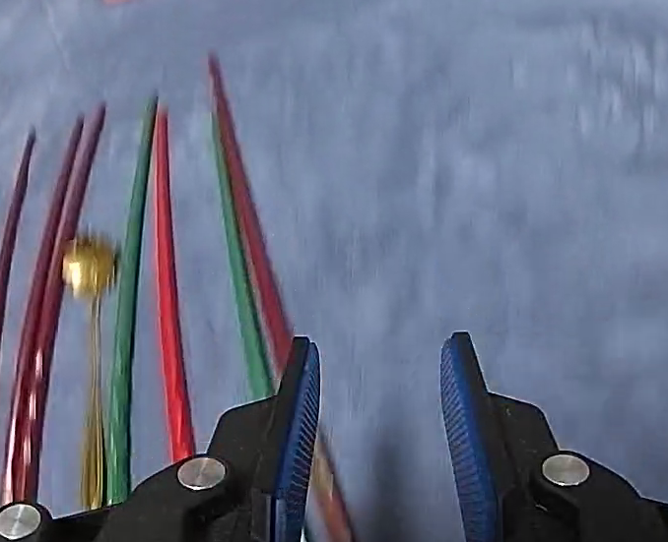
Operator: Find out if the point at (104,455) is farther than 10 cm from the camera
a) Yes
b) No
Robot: a
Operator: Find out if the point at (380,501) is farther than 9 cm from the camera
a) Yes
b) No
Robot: a
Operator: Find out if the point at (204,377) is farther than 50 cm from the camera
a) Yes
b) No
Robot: b
